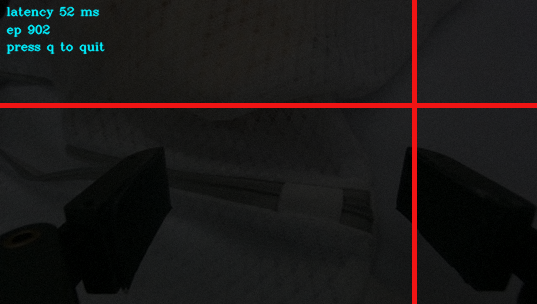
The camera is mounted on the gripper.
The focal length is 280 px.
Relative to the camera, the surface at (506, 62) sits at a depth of 17.1 cm.
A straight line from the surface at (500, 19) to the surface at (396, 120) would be 11.8 cm long.
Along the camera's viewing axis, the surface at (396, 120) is 15.9 cm out.
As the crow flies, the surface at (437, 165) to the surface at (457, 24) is 16.8 cm.
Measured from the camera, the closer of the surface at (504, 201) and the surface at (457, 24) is the surface at (504, 201).
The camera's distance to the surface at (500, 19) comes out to 19.1 cm.
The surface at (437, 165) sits 8.3 cm from the camera.
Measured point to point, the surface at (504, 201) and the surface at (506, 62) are 15.6 cm apart.
